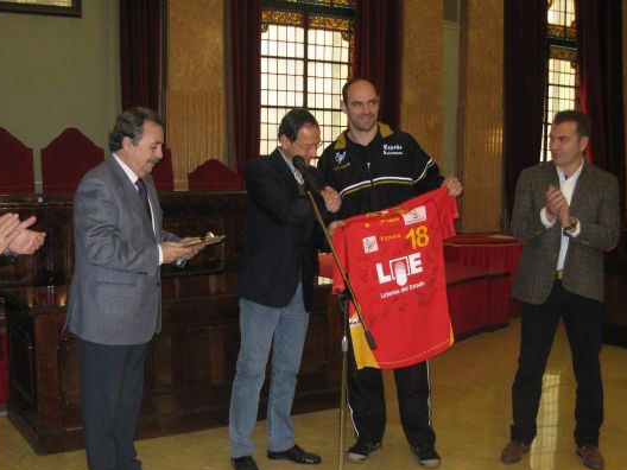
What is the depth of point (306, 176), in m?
2.76
